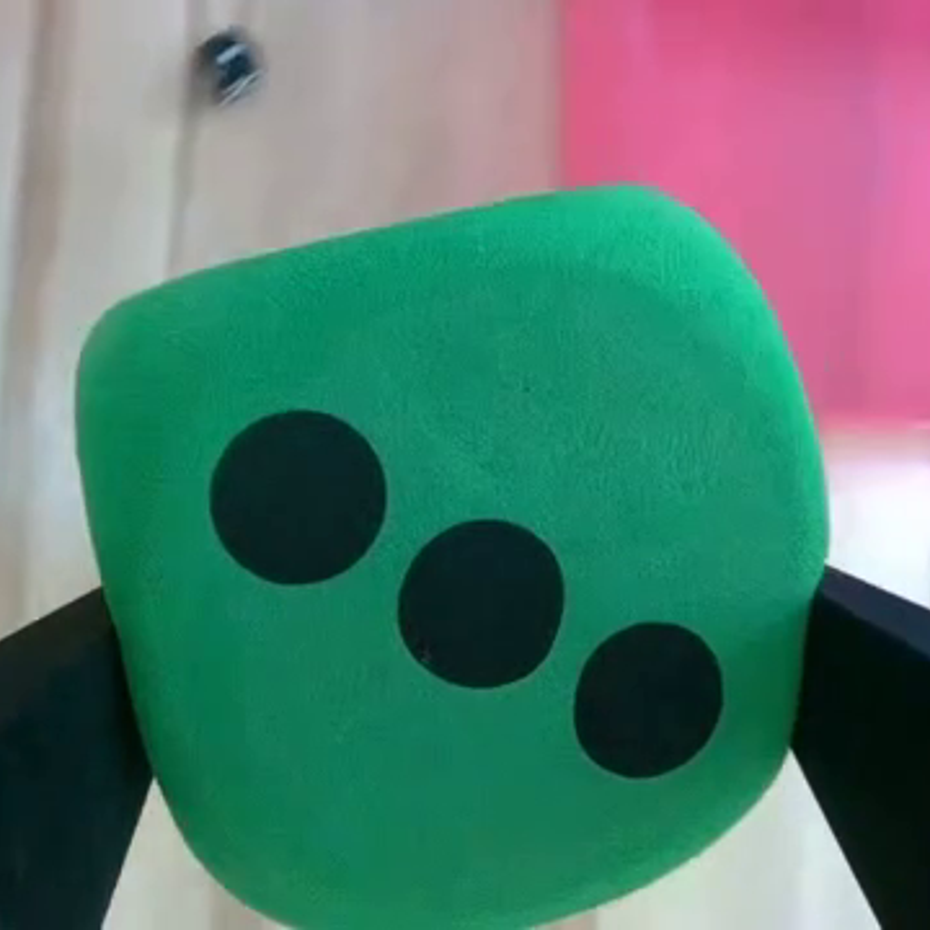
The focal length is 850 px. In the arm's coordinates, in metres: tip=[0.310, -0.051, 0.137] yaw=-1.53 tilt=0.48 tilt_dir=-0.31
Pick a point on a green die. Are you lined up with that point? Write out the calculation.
Green die: pixel (453, 476)
Going straight down, the gripper lands at: (490, 605)
Error right in the image ≈ -0.011 m
Error up in the image ≈ 0.014 m
Image right, in the arm's axes = (cos(yaw), sin(yaw)) = (cos(-1.53), sin(-1.53)) = (0.041, -0.999)
Image up, in the arm's axes = (-sin(yaw), cos(yaw)) = (0.999, 0.041)
Move = error right × image right + error up × image up = -0.011 × (0.041, -0.999) + 0.014 × (0.999, 0.041) = (0.014, 0.012) m
New position = tip + move = (0.310, -0.051) + (0.014, 0.012) = (0.324, -0.039) m
Distance to move = √(0.014² + 0.012²) = 0.018 m
Lined up (within 0.02 m)? 0.018 < 0.02, so yes
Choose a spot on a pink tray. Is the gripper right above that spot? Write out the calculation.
Pink tray: pixel (913, 143)
Going straight down, the gripper lands at: (490, 605)
Error right in the image ≈ 0.201 m
Error up in the image ≈ 0.151 m
Image right, in the arm's axes = (cos(yaw), sin(yaw)) = (cos(-1.53), sin(-1.53)) = (0.041, -0.999)
Image up, in the arm's axes = (-sin(yaw), cos(yaw)) = (0.999, 0.041)
Move = error right × image right + error up × image up = 0.201 × (0.041, -0.999) + 0.151 × (0.999, 0.041) = (0.159, -0.195) m
New position = tip + move = (0.310, -0.051) + (0.159, -0.195) = (0.469, -0.246) m
Distance to move = √(0.159² + (-0.195)²) = 0.252 m
Lined up (within 0.02 m)? 0.252 ≥ 0.02, so no
